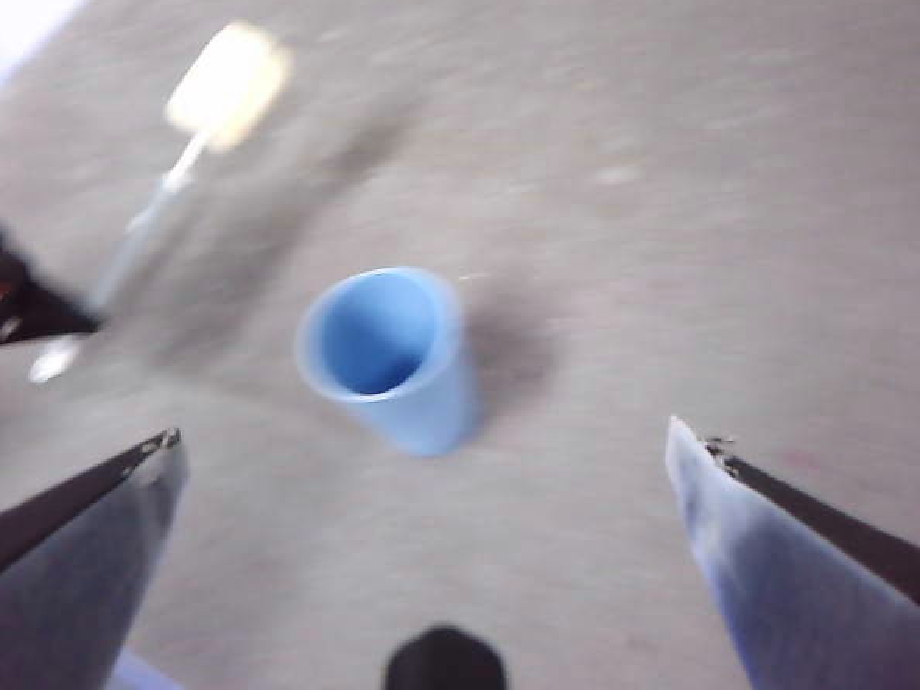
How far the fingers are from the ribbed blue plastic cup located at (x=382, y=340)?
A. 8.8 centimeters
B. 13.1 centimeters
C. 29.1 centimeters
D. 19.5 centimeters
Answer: C
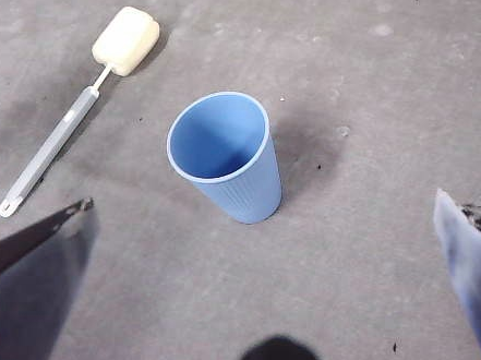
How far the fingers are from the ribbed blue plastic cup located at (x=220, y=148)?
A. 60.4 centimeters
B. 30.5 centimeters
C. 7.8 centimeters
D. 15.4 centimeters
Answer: B
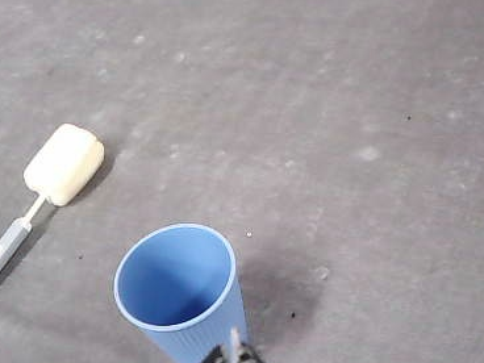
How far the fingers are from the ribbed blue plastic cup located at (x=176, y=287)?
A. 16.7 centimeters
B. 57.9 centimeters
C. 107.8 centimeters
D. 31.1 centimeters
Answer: D
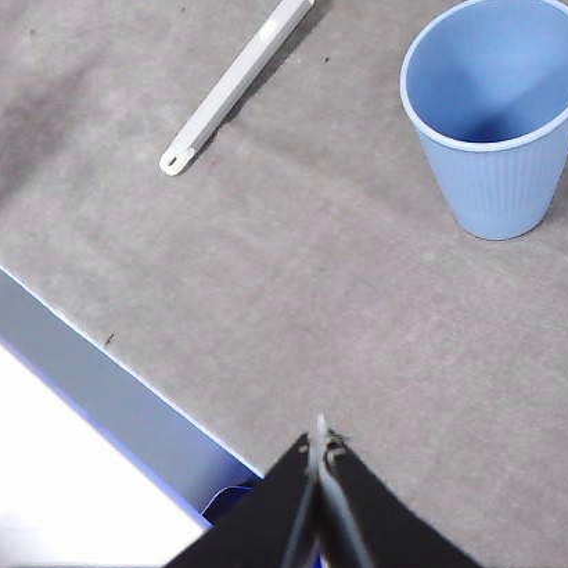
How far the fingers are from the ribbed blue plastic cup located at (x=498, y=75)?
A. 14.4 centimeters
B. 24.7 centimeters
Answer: B
